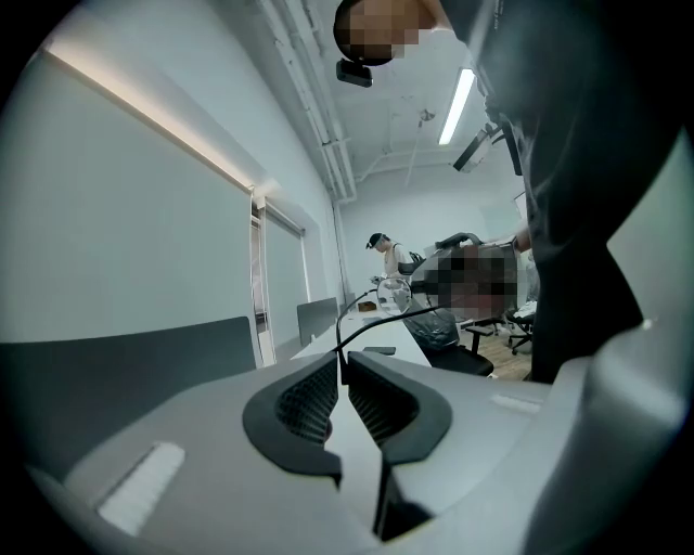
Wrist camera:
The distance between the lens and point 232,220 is 0.669 meters.
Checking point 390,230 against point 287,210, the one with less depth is point 287,210.
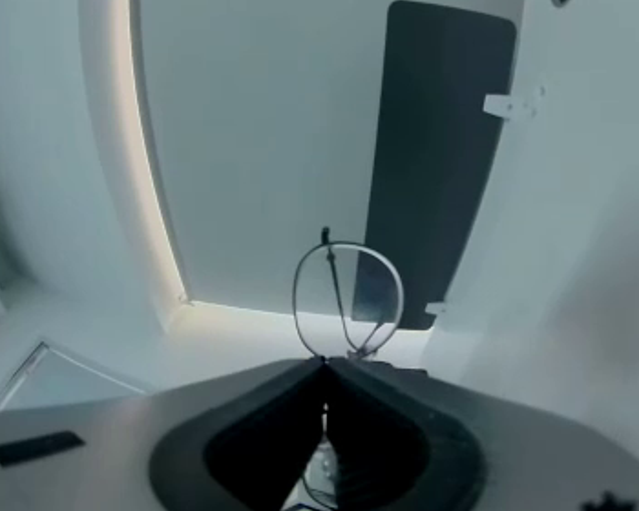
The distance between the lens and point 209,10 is 0.461 meters.
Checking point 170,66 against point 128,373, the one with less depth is point 170,66.
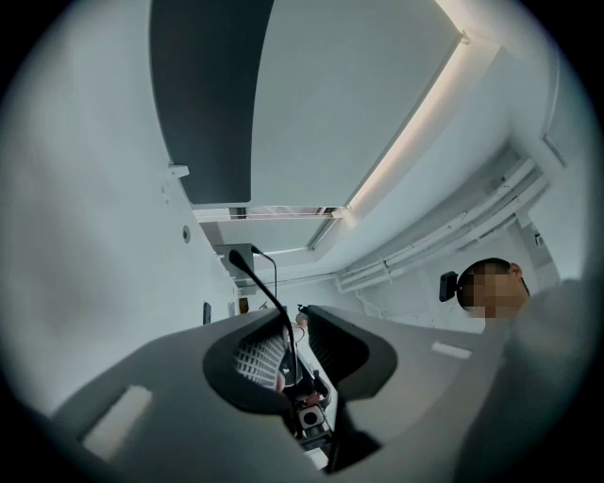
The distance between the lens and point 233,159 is 0.351 meters.
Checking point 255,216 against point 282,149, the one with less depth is point 282,149.
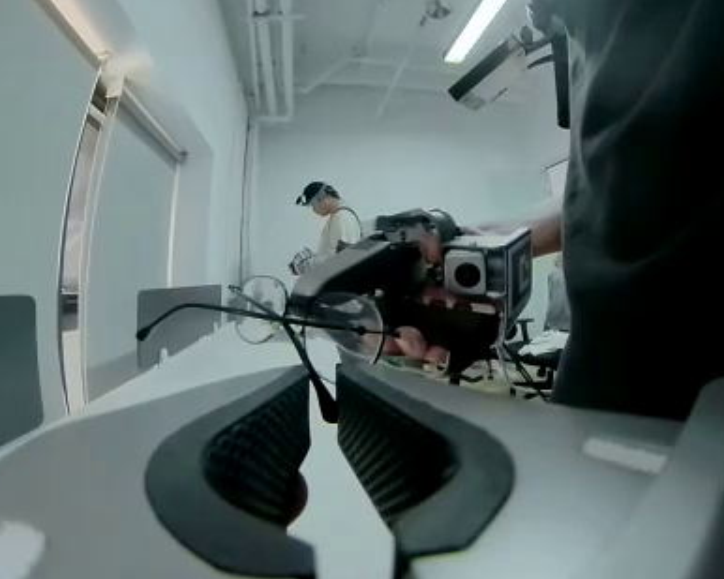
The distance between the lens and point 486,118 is 2.419 meters.
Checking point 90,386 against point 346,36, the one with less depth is point 90,386.
